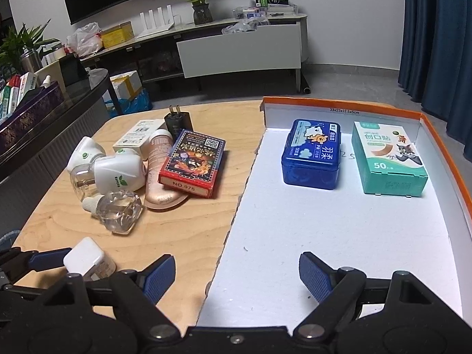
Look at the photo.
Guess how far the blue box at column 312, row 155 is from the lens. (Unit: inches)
Approximately 9.6 in.
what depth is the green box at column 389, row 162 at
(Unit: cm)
Approximately 22.6 cm.
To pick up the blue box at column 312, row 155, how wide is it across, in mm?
Approximately 58 mm.
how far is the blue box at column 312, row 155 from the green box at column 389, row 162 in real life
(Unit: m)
Approximately 0.083 m.
